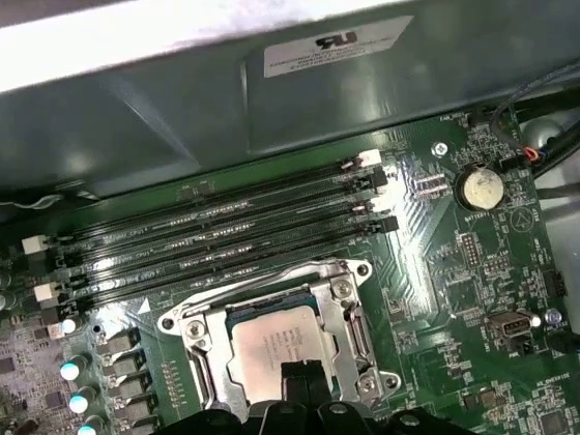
Prompt: how far the cpu near (x=273, y=346) from point (x=238, y=109)
Response: approximately 0.114 m

Prompt: How far away does the cpu near (x=273, y=346) sit from the point where this was shot?
Response: approximately 0.185 m

Prompt: distance camera point (x=502, y=63)
Response: approximately 0.142 m

